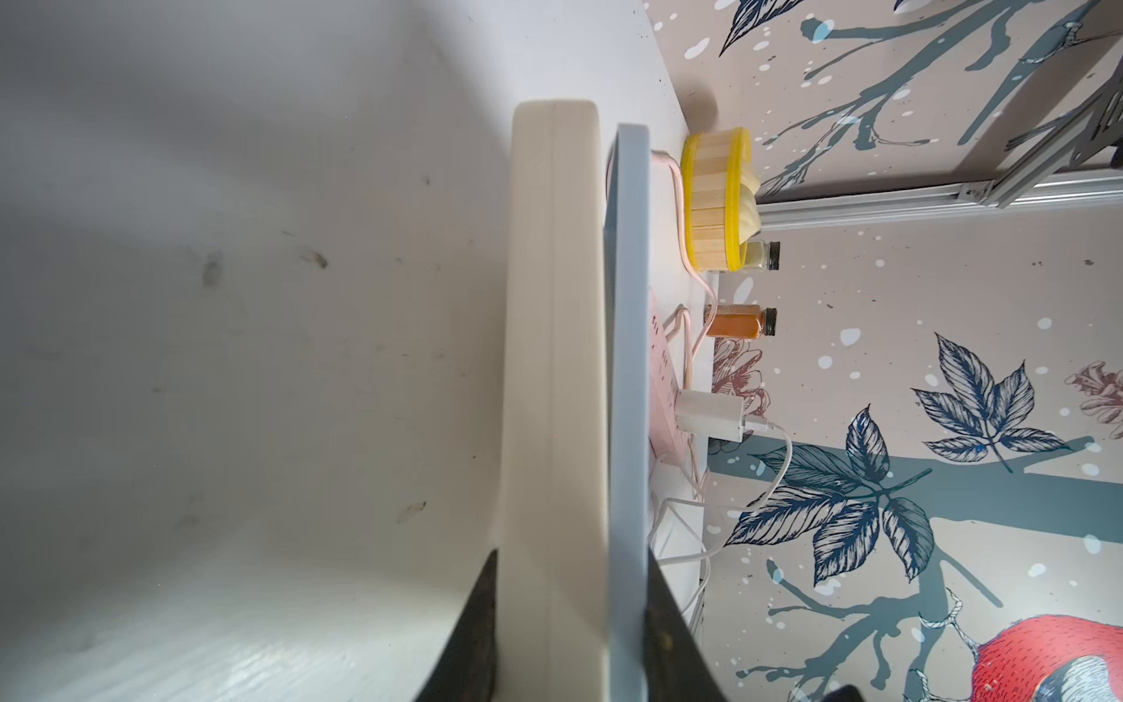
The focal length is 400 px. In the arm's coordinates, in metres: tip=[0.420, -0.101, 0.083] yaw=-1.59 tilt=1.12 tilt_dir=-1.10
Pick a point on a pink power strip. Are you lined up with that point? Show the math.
Pink power strip: at (668, 437)
Going straight down, the gripper lands at: (373, 506)
Offset right in the picture ≈ 0.301 m
Offset up in the picture ≈ -0.044 m, ignoring height (the point only appears above the landing spot because of the viewpoint)
Picture right, in the arm's axes = (cos(yaw), sin(yaw)) = (cos(-1.59), sin(-1.59)) = (-0.019, -1.000)
Picture up, in the arm's axes = (-sin(yaw), cos(yaw)) = (1.000, -0.019)
Move = offset right × picture right + offset up × picture up = 0.301 × (-0.019, -1.000) + (-0.044) × (1.000, -0.019) = (-0.050, -0.300) m
Target = tip + move = (0.420, -0.101) + (-0.050, -0.300) = (0.370, -0.401) m
Distance to move = √((-0.050)² + (-0.300)²) = 0.304 m
Lined up (within 0.02 m)? 0.304 ≥ 0.02, so no
